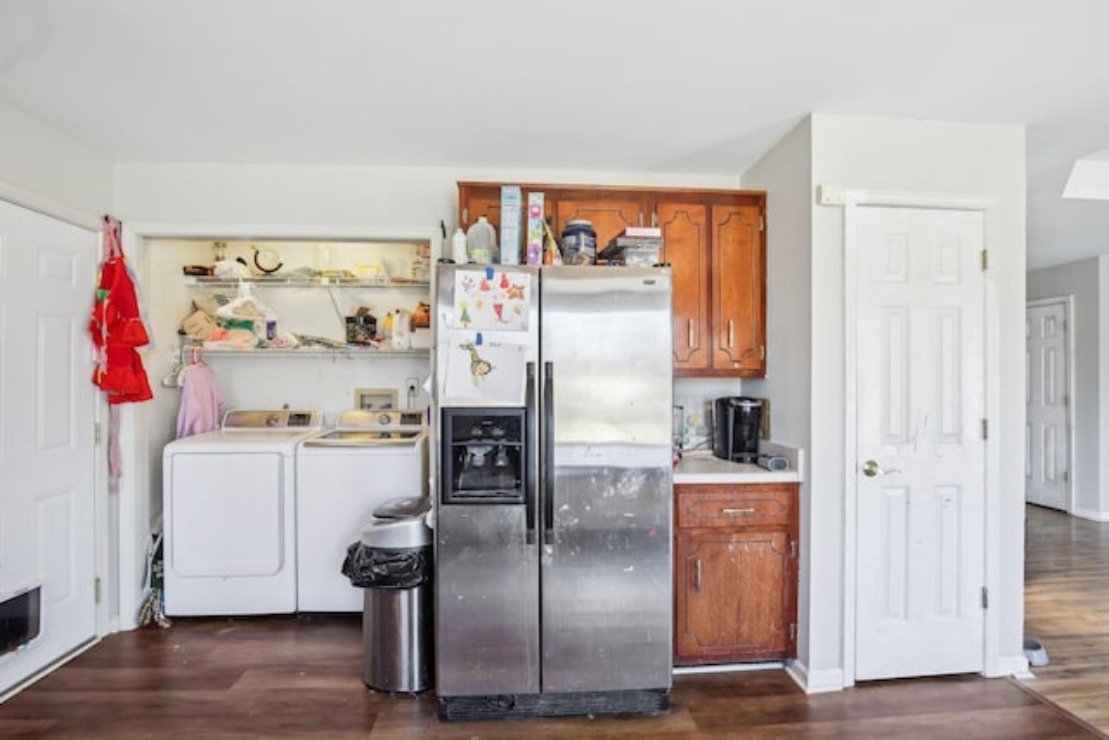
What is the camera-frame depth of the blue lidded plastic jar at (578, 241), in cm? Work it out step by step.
Edge pixels: (578, 218), (578, 264)
True size across the line of sight ~ 21.2 cm
Size in the image = 264 - 218 = 46 px
Focal length ~ 540 px
Depth = focal length * true size / size in the image = 540 * 21.2 / 46 = 248.9 cm
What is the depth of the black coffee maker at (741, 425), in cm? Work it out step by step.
Edge pixels: (739, 396), (739, 462)
True size across the line of sight ~ 34.6 cm
Size in the image = 462 - 396 = 66 px
Depth = focal length * true size / size in the image = 540 * 34.6 / 66 = 283.1 cm
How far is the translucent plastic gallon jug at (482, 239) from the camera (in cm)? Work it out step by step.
Edge pixels: (482, 215), (486, 264)
True size across the line of sight ~ 22.6 cm
Size in the image = sqrt((486 - 482)**2 + (264 - 215)**2) = 49 px
Depth = focal length * true size / size in the image = 540 * 22.6 / 49 = 249.1 cm
